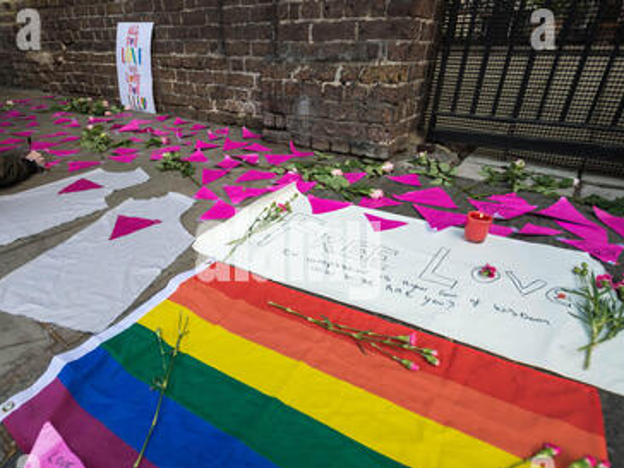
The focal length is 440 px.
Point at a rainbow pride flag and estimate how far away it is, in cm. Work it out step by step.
Position in the image: (294, 414)
Opposite edges: (6, 403), (602, 429)
Size in pixels = √((602 - 6)² + (429 - 403)²) = 597 px
True size ≈ 138.0 cm
Distance = focal length · true size / size in pixels = 440 · 138.0 / 597 = 101.7 cm
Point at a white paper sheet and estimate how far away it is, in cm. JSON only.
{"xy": [95, 268], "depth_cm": 153.7}
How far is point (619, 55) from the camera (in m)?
2.117
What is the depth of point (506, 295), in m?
1.325
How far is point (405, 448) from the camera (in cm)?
93.6
